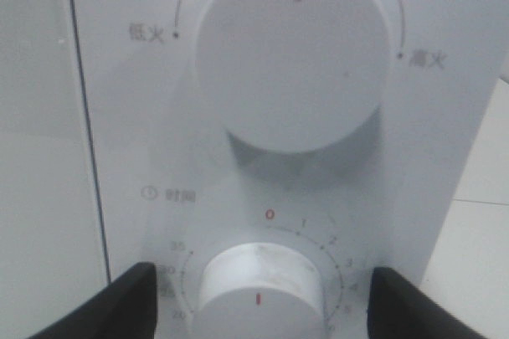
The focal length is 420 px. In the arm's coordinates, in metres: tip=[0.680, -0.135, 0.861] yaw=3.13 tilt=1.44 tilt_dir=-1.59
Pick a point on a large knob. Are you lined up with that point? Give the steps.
Large knob: at (290, 71)
Where the gripper would land if lowered vertically: (269, 294)
Gap right in the picture ≈ -0.004 m
Gap up in the picture ≈ -0.014 m, ignoring height (the point only appears above the landing spot because of the viewpoint)
Picture right, in the arm's axes = (cos(yaw), sin(yaw)) = (cos(3.13), sin(3.13)) = (-1.000, 0.012)
Picture up, in the arm's axes = (-sin(yaw), cos(yaw)) = (-0.012, -1.000)
Move = gap right * picture right + gap up * picture up = -0.004 * (-1.000, 0.012) + (-0.014) * (-0.012, -1.000) = (0.004, 0.014) m
Target = tip + move = (0.680, -0.135) + (0.004, 0.014) = (0.684, -0.121) m
Length of the move = sqrt(0.004^2 + 0.014^2) = 0.015 m
Lined up (within 0.02 m)? 0.015 < 0.02, so yes
